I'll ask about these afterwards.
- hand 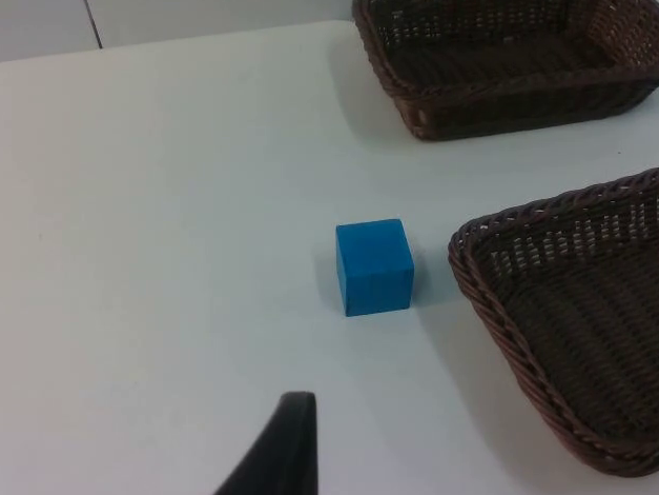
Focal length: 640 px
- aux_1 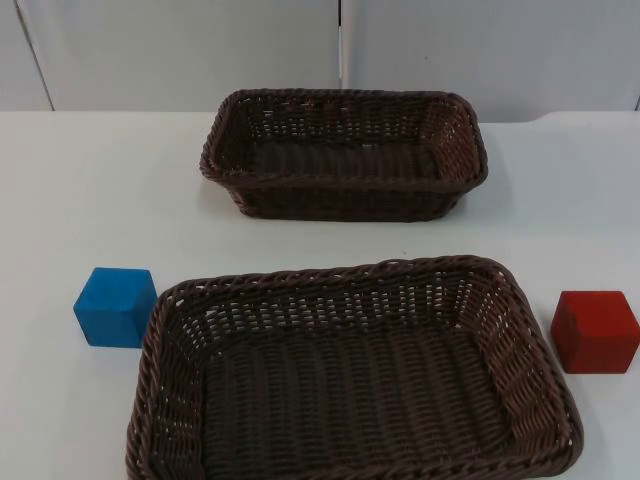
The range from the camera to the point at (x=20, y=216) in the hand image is 22in.
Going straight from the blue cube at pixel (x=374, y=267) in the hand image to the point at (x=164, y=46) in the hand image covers 17in.
